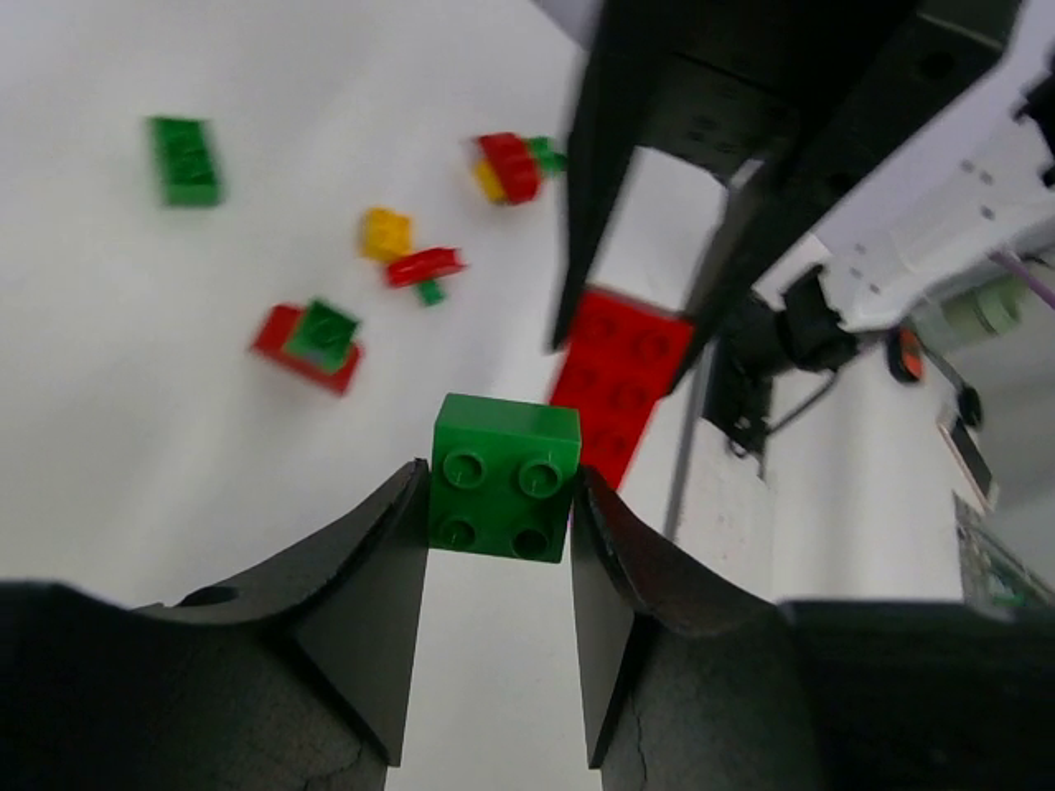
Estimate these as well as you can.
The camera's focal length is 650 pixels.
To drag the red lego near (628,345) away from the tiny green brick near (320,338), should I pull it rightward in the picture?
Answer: yes
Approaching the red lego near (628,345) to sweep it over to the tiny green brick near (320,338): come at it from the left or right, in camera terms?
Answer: right
